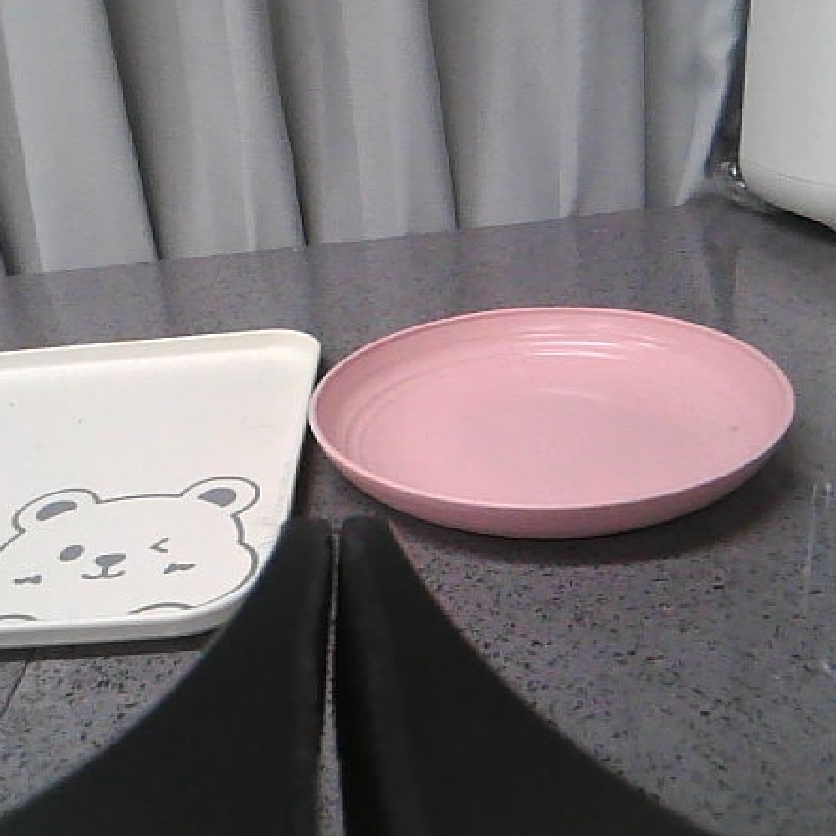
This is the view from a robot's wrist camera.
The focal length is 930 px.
Horizontally in the frame, is the tray at (70,495) to the right or left of the hand?
A. right
B. left
B. left
On which side of the bear drawing do the gripper's jaws appear in the photo, left or right?
A. right
B. left
A. right
Against the bear drawing, is the pink plate at (523,421) positioned right or left in this shot?
A. left
B. right
B. right
Vertical direction only, in the image: which way is the bear drawing from the pink plate at (523,421), up or down?
A. down
B. up
A. down
